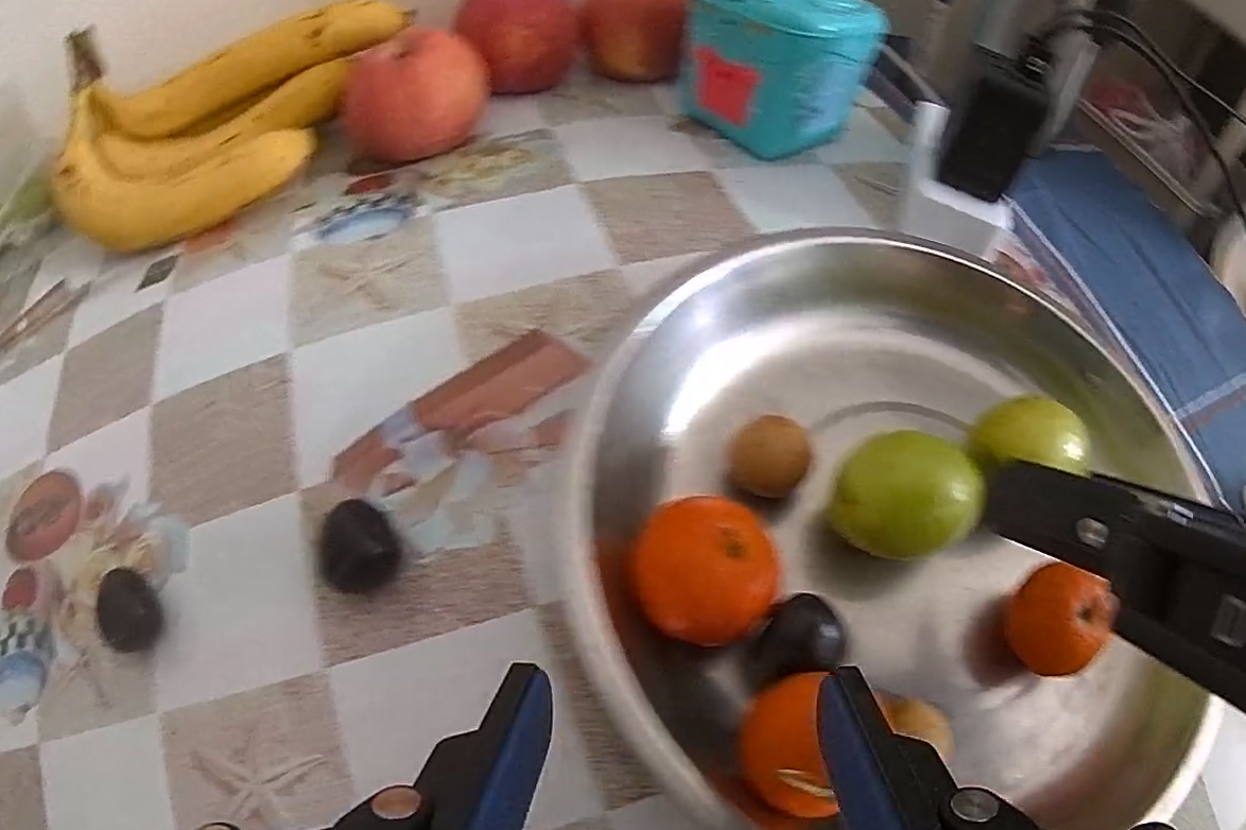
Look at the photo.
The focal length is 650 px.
Q1. Would nudging the camera rightward bring the steel bowl near column 846, row 331 closer to the middle of the view?
A1. yes

Q2. Which way should the wrist camera pan, right or left, to push the steel bowl near column 846, row 331 out of the image soonest?
A2. left

Q3. If both were moved onto an empty tray, which would take up more of its surface, the teal box near column 781, row 49 or the tangerine near column 705, row 562?
A3. the teal box

Q4. If the tangerine near column 705, row 562 were laid flat and centered on top of the teal box near column 781, row 49, would it overhang the edges?
A4. no

